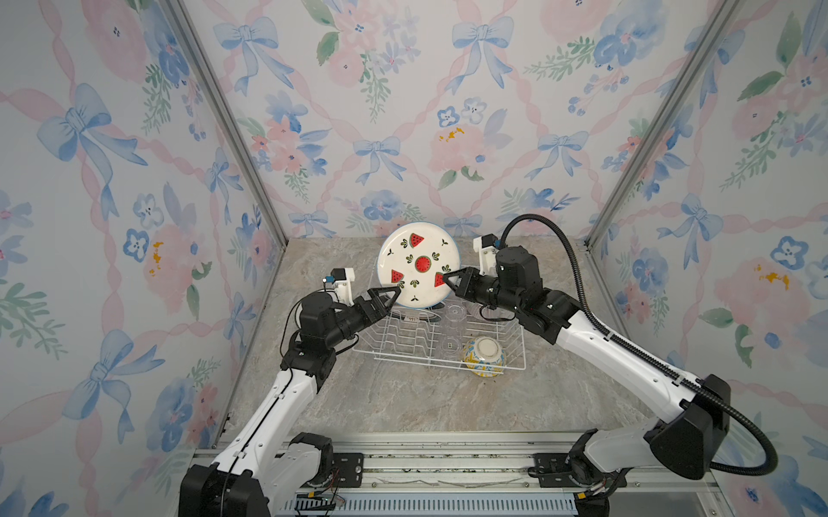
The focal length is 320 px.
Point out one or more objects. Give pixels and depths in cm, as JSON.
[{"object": "blue yellow patterned bowl", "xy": [482, 349], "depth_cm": 87.1}, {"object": "clear faceted glass front", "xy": [454, 331], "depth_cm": 93.8}]
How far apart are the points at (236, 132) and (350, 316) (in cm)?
65.9
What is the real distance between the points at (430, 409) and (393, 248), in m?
0.43
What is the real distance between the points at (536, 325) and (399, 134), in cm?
69.3
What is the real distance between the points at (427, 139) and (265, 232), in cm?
65.6
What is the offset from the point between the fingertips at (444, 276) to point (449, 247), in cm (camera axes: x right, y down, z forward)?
1.0, -6.7, 0.0
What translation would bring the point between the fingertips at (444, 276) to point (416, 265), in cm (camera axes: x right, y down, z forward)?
-6.4, -2.6, 2.2
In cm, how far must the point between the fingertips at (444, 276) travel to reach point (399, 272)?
11.2
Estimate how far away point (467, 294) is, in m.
0.64
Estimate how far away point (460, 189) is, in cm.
108.6
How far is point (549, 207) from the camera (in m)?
1.14
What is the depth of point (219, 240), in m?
0.87
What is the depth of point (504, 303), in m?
0.61
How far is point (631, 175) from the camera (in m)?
1.00
